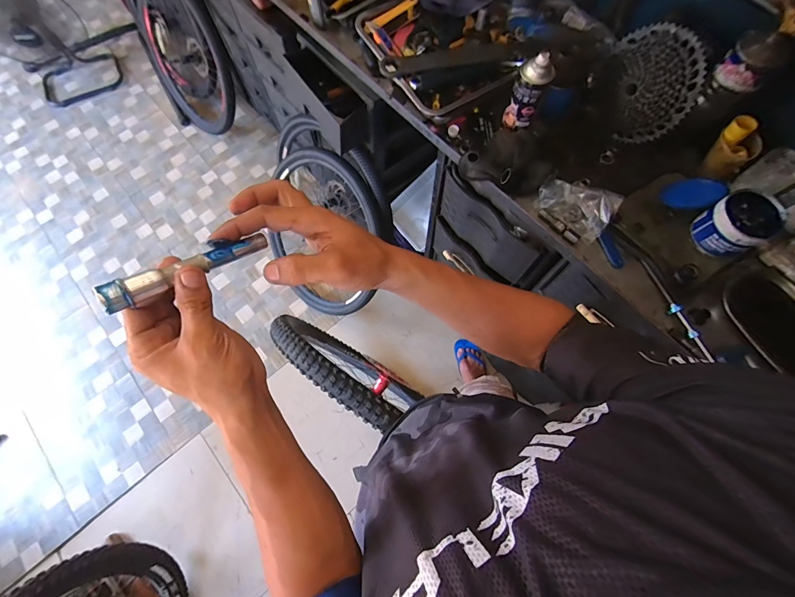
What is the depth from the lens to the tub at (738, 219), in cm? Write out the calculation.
Edge pixels: (695, 245), (779, 202)
Real size across the line of sight ≈ 17.8 cm
Size in the image = √((779 - 695)² + (245 - 202)²) = 94 px
Focal length ≈ 360 px
Depth = focal length · real size / size in the image = 360 · 17.8 / 94 = 68.2 cm
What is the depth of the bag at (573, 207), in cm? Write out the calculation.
Edge pixels: (538, 191), (610, 221)
Real size across the line of sight ≈ 15.8 cm
Size in the image = √((610 - 538)² + (221 - 191)²) = 78 px
Depth = focal length · real size / size in the image = 360 · 15.8 / 78 = 72.9 cm
